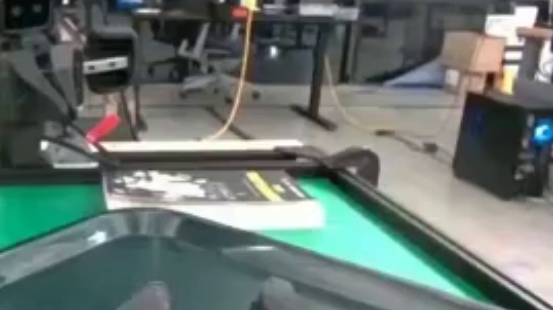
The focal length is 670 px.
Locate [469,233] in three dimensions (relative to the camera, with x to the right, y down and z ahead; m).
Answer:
(0.726, 0.306, 2.734)

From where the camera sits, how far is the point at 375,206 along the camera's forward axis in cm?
70.2

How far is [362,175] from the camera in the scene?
799 millimetres

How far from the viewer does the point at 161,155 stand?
2.572 feet

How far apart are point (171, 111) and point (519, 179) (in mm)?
1837

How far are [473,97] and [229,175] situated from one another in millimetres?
2768

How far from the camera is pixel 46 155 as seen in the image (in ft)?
2.372

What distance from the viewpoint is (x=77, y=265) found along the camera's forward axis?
51.7 centimetres

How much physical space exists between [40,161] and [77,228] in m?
0.196

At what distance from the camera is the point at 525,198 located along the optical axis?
3.190 m

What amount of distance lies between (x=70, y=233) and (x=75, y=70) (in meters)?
0.145

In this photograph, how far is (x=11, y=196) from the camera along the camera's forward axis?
0.645m

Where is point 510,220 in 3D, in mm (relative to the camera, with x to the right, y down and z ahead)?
(929, 273, 2906)

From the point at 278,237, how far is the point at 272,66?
372.7 centimetres

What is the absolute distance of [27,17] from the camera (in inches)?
21.51

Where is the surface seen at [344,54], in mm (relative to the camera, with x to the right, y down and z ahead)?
(446, -699, 4932)

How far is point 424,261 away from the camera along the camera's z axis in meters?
0.599
